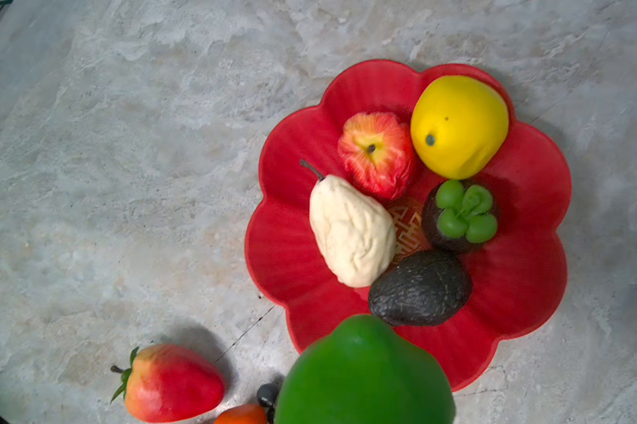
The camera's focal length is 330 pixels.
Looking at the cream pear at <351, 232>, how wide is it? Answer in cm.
6.1 centimetres

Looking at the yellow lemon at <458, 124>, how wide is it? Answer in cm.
6.5 centimetres

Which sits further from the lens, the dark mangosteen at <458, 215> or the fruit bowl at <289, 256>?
the fruit bowl

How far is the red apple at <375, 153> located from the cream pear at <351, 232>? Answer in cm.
6.1 centimetres

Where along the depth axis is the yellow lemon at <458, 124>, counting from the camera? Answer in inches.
8.5 inches

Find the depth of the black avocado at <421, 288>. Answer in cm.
23.7 centimetres

